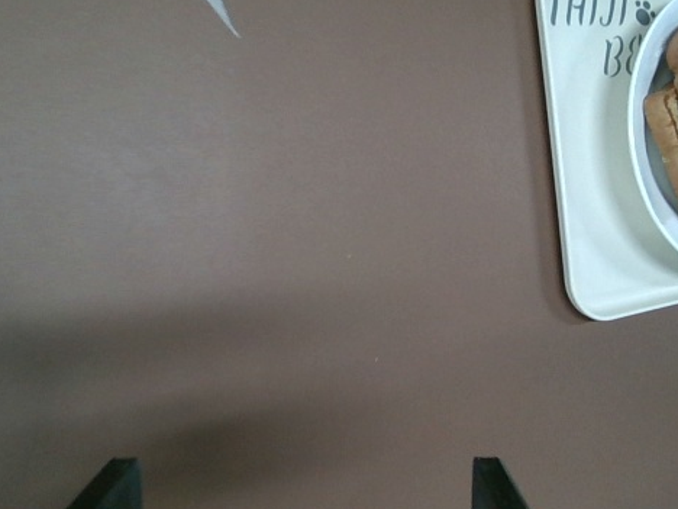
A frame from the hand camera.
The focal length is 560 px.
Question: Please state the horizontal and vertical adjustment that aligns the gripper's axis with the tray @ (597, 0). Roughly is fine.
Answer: 20 centimeters right, then 23 centimeters up.

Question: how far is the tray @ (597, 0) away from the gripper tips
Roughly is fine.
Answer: 41 centimeters.

